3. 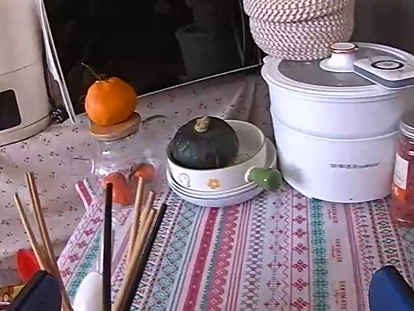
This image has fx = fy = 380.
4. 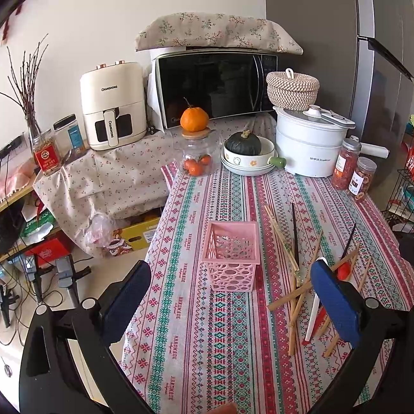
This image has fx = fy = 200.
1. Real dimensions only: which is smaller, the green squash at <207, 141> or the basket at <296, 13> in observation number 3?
the green squash
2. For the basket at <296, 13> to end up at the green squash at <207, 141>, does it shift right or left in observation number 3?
left
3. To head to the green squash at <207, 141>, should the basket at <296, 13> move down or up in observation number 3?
down
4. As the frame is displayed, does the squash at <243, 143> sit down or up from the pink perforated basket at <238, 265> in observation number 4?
up
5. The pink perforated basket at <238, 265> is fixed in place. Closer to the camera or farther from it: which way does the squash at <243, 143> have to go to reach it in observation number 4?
closer
